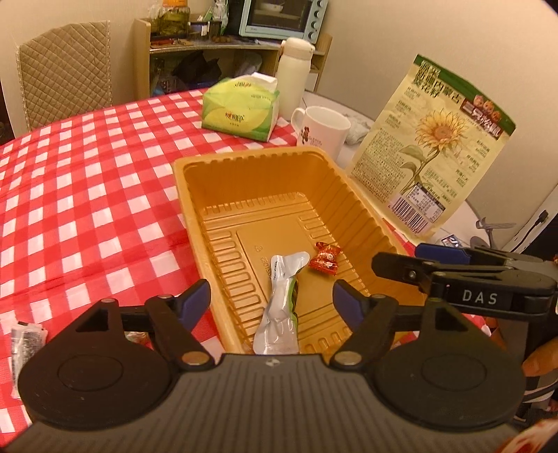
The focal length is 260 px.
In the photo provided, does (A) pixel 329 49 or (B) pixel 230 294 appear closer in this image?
(B) pixel 230 294

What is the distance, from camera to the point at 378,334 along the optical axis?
0.227ft

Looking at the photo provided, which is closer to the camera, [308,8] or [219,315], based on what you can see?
[219,315]

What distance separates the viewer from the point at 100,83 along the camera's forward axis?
812 millimetres

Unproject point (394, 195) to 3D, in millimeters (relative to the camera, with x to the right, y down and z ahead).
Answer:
(193, -40, 380)

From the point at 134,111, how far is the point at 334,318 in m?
0.557

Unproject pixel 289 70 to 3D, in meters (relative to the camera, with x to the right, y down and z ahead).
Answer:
(0.036, -0.312, 0.477)

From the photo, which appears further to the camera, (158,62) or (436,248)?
(158,62)

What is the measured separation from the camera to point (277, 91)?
0.458 metres

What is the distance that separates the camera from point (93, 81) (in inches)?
30.96

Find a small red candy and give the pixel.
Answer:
(326, 258)

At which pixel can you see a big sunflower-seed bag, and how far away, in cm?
(432, 146), 32.5 cm

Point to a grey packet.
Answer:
(24, 340)

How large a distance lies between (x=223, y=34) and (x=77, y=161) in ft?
3.423

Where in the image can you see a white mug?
(323, 129)

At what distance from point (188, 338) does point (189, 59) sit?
1407 millimetres

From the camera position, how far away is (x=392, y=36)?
0.816m

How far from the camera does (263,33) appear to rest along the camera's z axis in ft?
3.222

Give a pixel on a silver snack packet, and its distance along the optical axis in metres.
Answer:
[279,314], 0.238 metres

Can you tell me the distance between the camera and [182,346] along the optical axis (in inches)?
2.54

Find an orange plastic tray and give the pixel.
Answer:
(195, 195)

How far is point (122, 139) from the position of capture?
40.7 cm

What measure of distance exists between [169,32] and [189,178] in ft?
3.380
